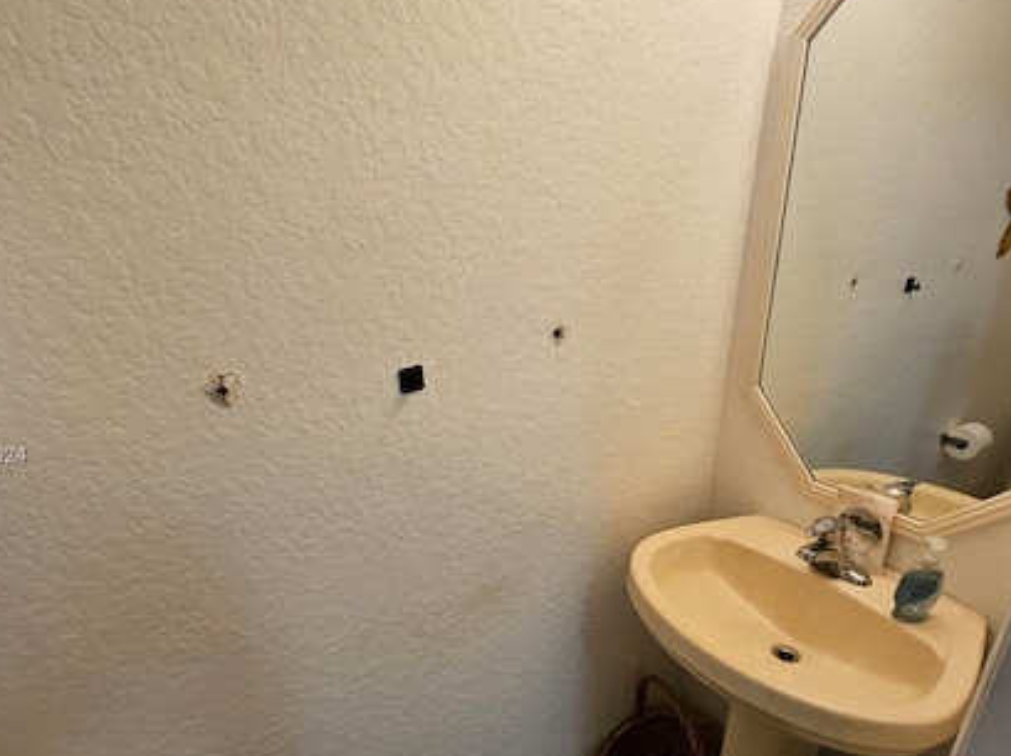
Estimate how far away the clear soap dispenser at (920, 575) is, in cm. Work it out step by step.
Endpoints: (944, 538), (902, 622)
Real span ≈ 15.1 cm
Span in the image = √((944 − 902)² + (622 − 538)²) = 94 px
Focal length ≈ 580 px
Depth = focal length × real span ÷ span in the image = 580 × 15.1 ÷ 94 = 93.2 cm
